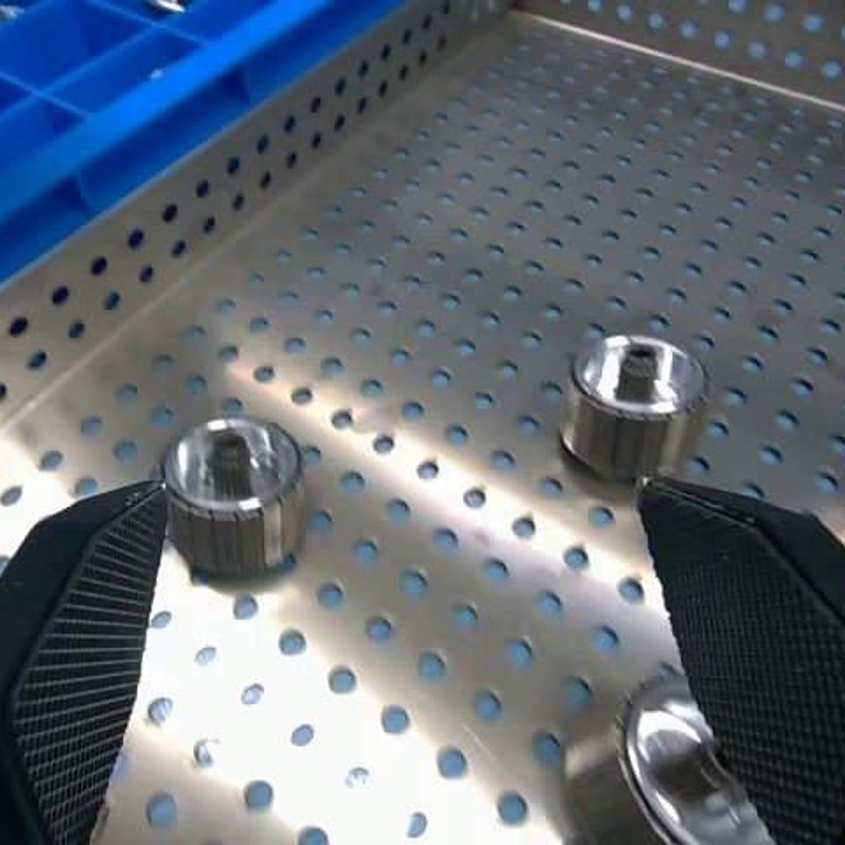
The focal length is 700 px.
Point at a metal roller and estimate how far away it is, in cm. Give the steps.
Location: (638, 388)
Edges: (622, 478), (646, 337)
Size in the image = √((646 - 622)² + (478 - 337)²) = 143 px
Actual size ≈ 4.4 cm
Depth = focal length × actual size / size in the image = 700 × 4.4 / 143 = 21.5 cm
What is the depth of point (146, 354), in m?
0.258
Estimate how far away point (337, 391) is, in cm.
24.6
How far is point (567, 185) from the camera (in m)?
0.312
